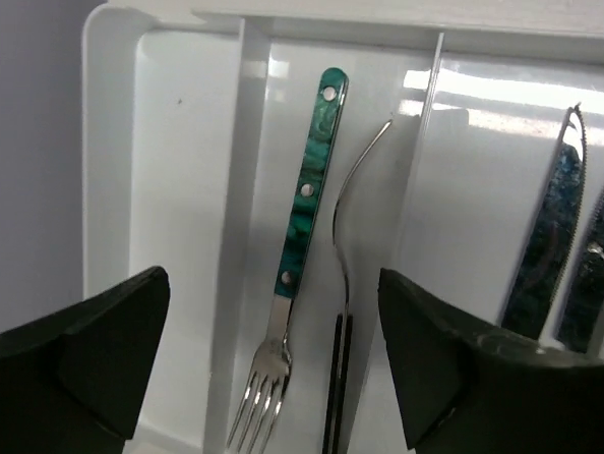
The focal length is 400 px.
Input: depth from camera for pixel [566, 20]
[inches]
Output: 6.3in.
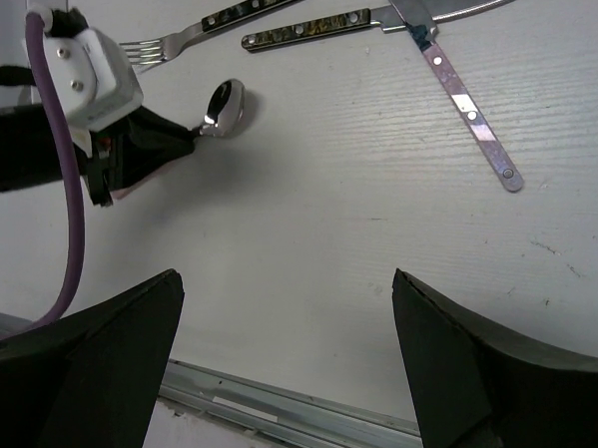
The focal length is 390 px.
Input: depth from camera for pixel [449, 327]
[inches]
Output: 3.6in.
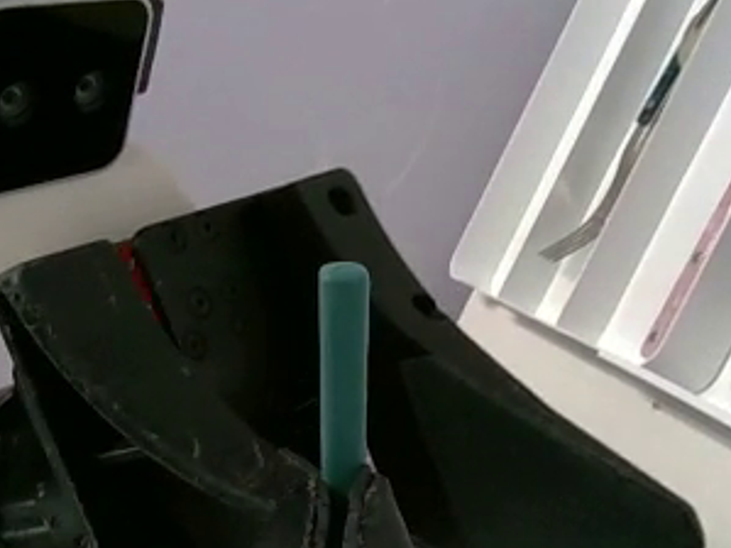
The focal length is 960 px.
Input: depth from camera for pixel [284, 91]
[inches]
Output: 27.5in.
